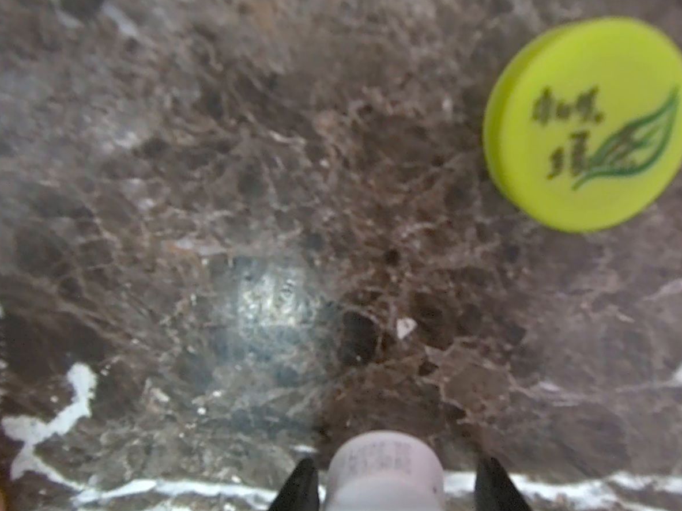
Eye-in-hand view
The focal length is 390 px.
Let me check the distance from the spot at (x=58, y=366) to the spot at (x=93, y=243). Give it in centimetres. 3.4 cm
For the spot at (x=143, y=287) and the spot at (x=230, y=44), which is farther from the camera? The spot at (x=143, y=287)
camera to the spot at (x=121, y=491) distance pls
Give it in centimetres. 11.6 cm
